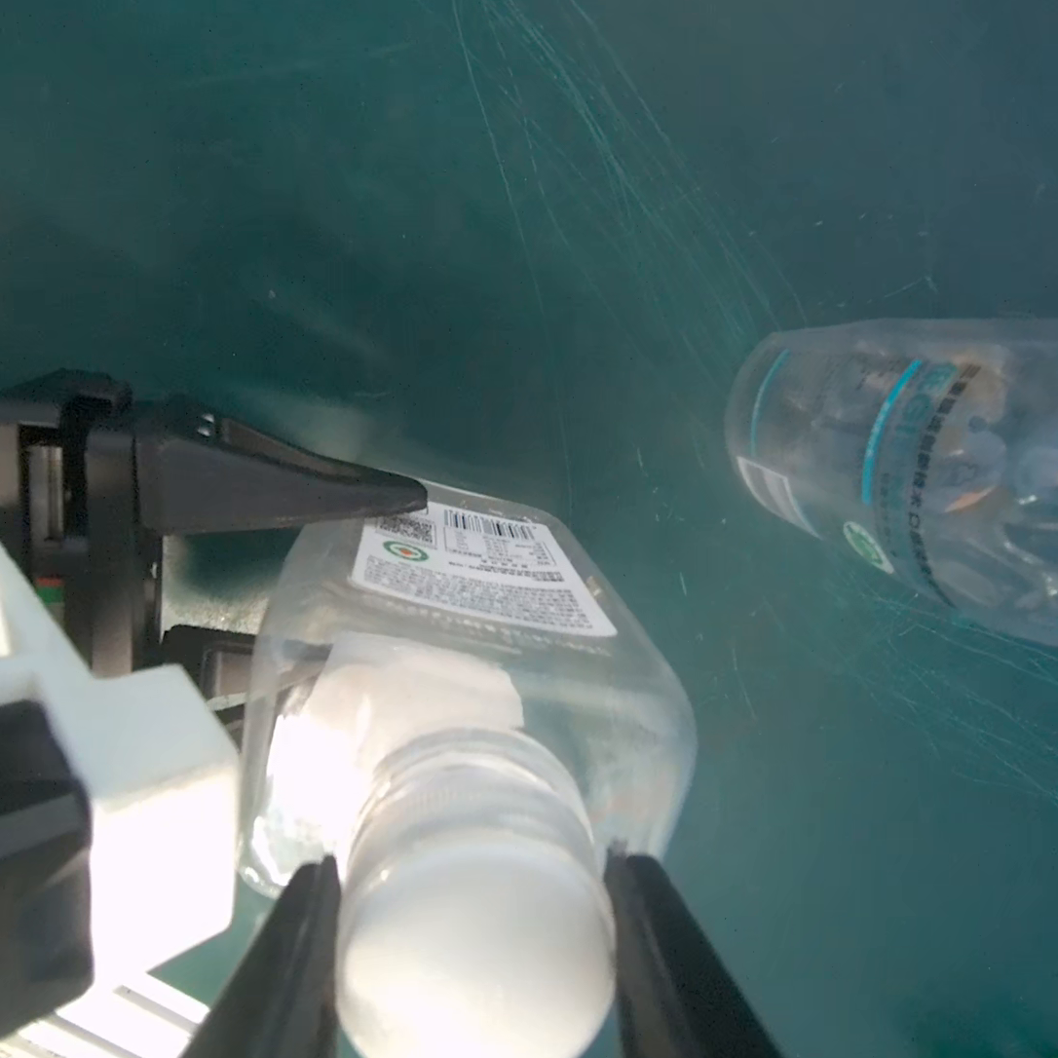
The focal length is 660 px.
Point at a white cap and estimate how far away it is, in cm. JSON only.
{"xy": [472, 909], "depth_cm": 8.1}
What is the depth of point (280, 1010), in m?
0.07
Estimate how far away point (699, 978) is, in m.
0.07
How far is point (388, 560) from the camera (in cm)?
16.0
